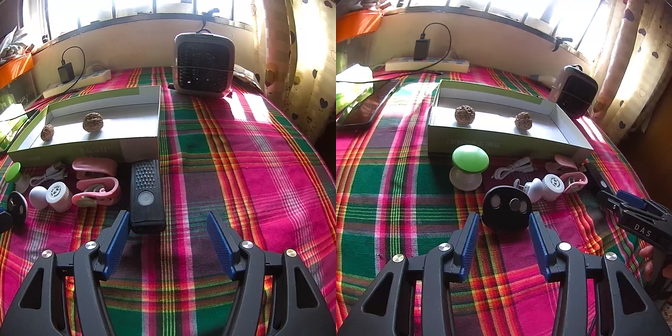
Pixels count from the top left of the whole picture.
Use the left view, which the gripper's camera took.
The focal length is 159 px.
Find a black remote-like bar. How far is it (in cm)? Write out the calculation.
Position in the image: (147, 194)
Endpoints: (130, 198), (162, 195)
Size in pixels = √((162 - 130)² + (198 - 195)²) = 32 px
Real size ≈ 2.5 cm
Depth = focal length × real size / size in pixels = 159 × 2.5 / 32 = 12.4 cm
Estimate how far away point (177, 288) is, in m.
0.10
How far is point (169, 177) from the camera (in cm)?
16.2
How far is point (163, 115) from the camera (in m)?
0.24
